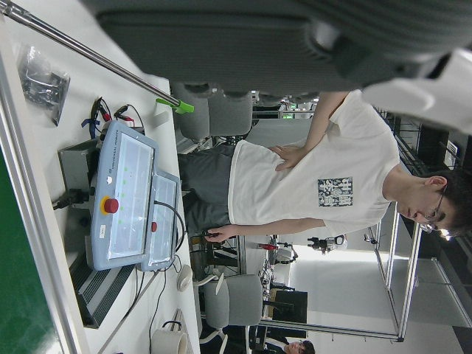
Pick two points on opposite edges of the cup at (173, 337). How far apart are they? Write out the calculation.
True size ≈ 10.2 cm
Edges: (152, 337), (186, 337)
Size in pixels = 186 − 152 = 34 px
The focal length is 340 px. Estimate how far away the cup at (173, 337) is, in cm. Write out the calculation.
Distance from the camera = focal length × true size / size in pixels = 340 × 10.2 / 34 = 102.0 cm
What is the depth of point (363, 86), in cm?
9.7
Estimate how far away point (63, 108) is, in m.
0.670
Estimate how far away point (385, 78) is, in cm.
8.7
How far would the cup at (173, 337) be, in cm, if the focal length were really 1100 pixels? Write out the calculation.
Distance from the camera = focal length × true size / size in pixels = 1100 × 10.2 / 34 = 330.0 cm
